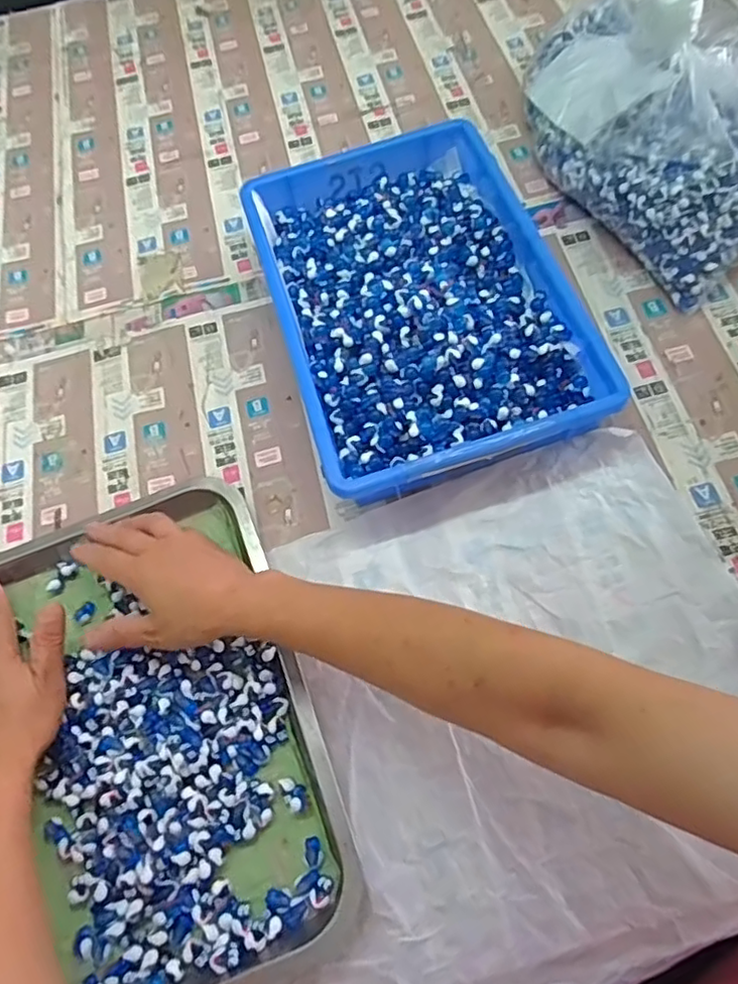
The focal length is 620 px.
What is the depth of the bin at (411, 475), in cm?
56.9
